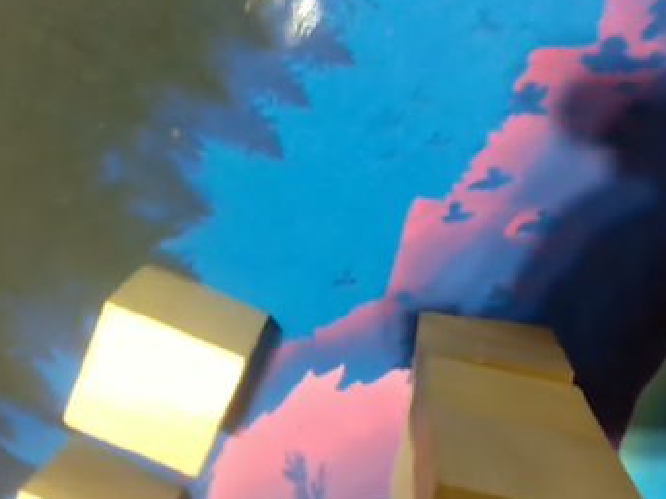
Operator: how far away is the block near <175, 340> from the camera in this shot
Robot: Roughly 13.6in.
Operator: With the gripper opened to 6in, will the block near <175, 340> fit between the fingers? (yes/no)
Robot: Yes.
